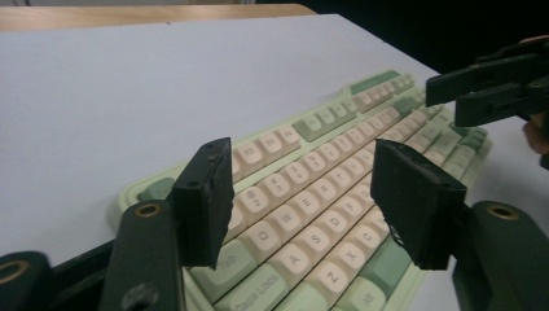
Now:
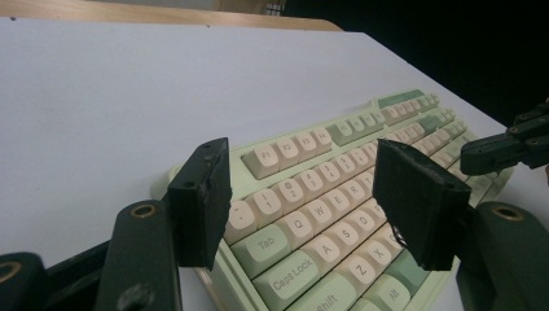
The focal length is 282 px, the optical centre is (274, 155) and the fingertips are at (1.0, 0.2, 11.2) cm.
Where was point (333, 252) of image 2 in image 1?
[301, 261]
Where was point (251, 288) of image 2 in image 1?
out of view
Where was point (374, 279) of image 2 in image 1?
[348, 284]
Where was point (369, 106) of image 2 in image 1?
[341, 94]
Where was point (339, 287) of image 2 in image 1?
[309, 299]
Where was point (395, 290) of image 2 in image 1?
[369, 294]
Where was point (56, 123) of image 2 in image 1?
out of view
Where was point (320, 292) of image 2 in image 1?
[290, 306]
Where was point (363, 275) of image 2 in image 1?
[334, 283]
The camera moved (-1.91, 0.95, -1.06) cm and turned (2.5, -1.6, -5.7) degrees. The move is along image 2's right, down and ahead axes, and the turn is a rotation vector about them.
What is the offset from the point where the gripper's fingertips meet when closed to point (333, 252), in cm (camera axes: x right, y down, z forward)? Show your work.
Same point in image 1: (301, 261)
Lens distortion: small
Without the rotation = (301, 261) rotated by (-2.5, 1.6, 5.7) degrees = (298, 278)
Shift in x = 298 − 333 = -35 px
Pixels from centre = 298 − 274 = 24 px
Depth = (focal length × move right − pixels from centre × move ahead) / shift = (282 × (-1.91) − 24 × (-1.06)) / (-35) = (-538.62 − (-25.44)) / (-35) = -513.18 / (-35) = 14.7 cm
Right of the camera = (x − centre x) × depth / focal length = (333 − 274) × 14.7 / 282 = 3.1 cm
Down from the camera = (y − centre y) × depth / focal length = (252 − 155) × 14.7 / 282 = 5.1 cm
Offset = (right, down, depth) − fingertips = (3.1, 5.1, 14.7) − (1.0, 0.2, 11.2) = (2.1, 4.9, 3.5) cm
Between the fingers? no
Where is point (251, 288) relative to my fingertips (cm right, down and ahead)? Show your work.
Same point in image 1: out of view, so can't triangulate
Depth ≈ 12.6 cm
Right of the camera = (x − centre x) × depth / focal length = (251 − 274) × 12.6 / 282 = -1.0 cm
Down from the camera = (y − centre y) × depth / focal length = (288 − 155) × 12.6 / 282 = 5.9 cm
Offset = (right, down, depth) − fingertips = (-1.0, 5.9, 12.6) − (1.0, 0.2, 11.2) = (-2.0, 5.7, 1.4) cm
Between the fingers? no
